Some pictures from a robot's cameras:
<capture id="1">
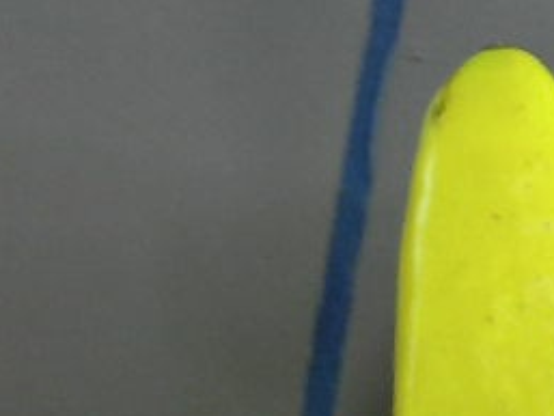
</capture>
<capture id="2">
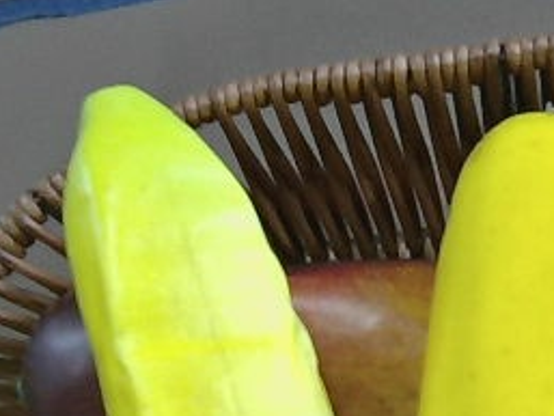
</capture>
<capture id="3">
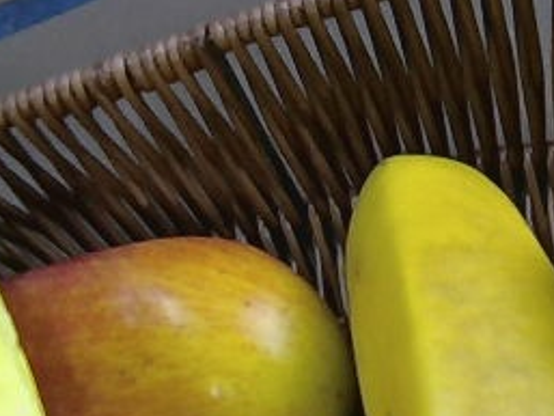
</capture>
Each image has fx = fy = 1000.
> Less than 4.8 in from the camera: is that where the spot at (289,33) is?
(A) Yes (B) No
(B) No
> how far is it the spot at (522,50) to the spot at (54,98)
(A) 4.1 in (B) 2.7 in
(A) 4.1 in
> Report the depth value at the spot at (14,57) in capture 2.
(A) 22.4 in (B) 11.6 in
(B) 11.6 in
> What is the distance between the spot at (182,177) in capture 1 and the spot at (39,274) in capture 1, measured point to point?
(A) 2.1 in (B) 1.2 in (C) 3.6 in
(A) 2.1 in
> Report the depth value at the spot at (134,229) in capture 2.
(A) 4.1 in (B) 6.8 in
(B) 6.8 in
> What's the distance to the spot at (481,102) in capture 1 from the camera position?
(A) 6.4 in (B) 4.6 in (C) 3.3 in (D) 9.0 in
(A) 6.4 in
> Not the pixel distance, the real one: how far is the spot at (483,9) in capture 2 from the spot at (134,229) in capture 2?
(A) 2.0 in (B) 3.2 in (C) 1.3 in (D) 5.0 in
(D) 5.0 in
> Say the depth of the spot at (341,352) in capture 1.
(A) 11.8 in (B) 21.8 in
(A) 11.8 in
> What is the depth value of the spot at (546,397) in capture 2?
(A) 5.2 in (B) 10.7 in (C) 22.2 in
(A) 5.2 in
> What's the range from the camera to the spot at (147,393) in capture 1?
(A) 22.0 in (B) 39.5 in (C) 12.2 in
(C) 12.2 in
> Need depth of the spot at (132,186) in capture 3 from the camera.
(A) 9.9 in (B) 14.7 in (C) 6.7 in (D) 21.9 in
(A) 9.9 in
